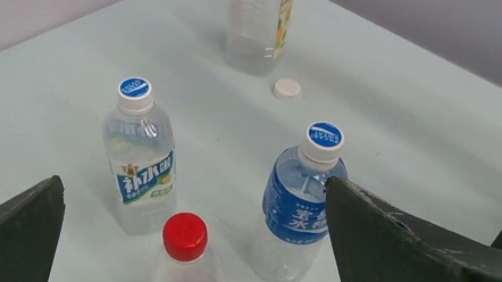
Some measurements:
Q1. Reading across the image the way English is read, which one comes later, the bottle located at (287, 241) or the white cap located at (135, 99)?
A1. The bottle

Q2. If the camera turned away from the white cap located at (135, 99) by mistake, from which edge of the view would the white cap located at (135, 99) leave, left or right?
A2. Left

